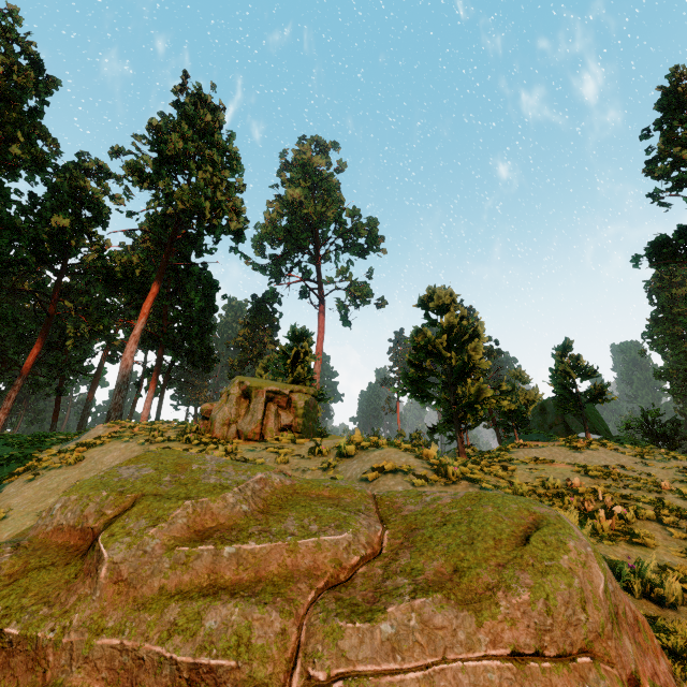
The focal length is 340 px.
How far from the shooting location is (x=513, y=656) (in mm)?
1981

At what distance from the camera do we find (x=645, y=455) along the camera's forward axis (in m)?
15.6

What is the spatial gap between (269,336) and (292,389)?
43.8m

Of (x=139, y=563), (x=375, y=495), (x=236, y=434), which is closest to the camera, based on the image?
(x=139, y=563)

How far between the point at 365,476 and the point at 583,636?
20.3 ft

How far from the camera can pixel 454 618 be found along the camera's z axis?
6.71ft

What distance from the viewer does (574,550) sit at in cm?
252

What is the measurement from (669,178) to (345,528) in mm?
29678

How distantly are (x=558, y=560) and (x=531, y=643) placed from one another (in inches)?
23.6

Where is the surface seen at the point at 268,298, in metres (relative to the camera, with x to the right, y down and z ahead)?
(-12.69, -7.57, 58.41)

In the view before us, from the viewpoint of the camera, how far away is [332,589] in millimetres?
2324

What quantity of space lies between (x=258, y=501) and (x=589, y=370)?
23.2 metres

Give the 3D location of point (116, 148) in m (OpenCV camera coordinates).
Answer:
(-17.46, -14.99, 26.42)

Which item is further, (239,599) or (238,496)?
(238,496)

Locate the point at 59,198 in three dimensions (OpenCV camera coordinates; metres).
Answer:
(-24.50, -12.55, 29.64)

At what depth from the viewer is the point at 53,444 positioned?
14539mm

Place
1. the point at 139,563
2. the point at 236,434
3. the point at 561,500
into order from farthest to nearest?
the point at 236,434
the point at 561,500
the point at 139,563

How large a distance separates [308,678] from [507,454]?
564 inches

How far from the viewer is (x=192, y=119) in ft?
87.7

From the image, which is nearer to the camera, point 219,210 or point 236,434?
point 236,434

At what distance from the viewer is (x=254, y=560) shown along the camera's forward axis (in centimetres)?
249

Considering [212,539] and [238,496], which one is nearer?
[212,539]

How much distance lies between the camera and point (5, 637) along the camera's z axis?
221 centimetres
